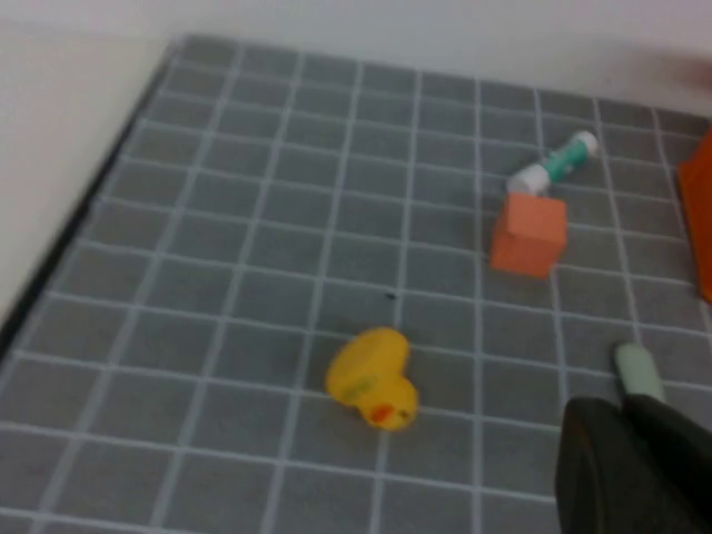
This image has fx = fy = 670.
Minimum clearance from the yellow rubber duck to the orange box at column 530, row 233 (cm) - 11cm
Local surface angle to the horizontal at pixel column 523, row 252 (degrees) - 87 degrees
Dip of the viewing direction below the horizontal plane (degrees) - 48 degrees
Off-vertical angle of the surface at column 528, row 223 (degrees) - 86 degrees
